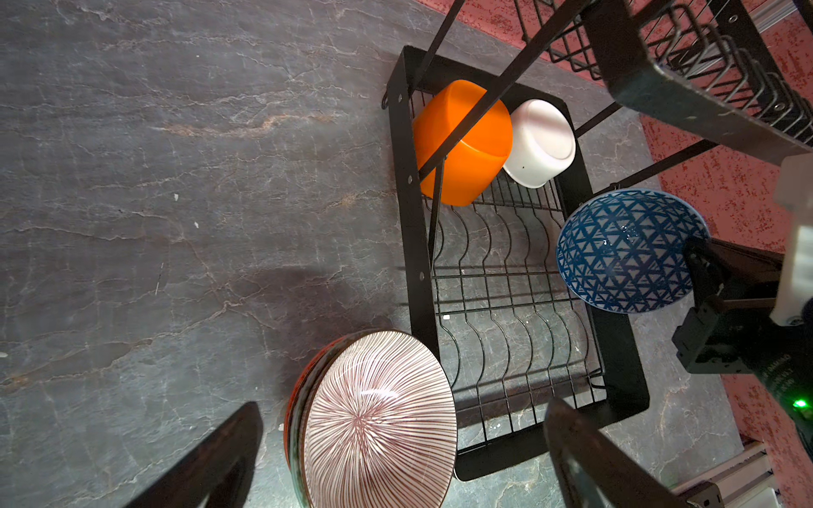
Work out how far left or right the orange bowl at 475,159 is from the claw.
right by 3 inches
What offset, measured in the gripper's frame, separates the fingertips from the white bowl at 543,152?
right by 7 inches; up by 1 inch; forward by 12 inches
How far away along the pointing direction is the orange bowl at 475,159 from the gripper fingertips?
9 inches
What left-right shift would put the TCP in line with the dish rack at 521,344?
right by 6 inches
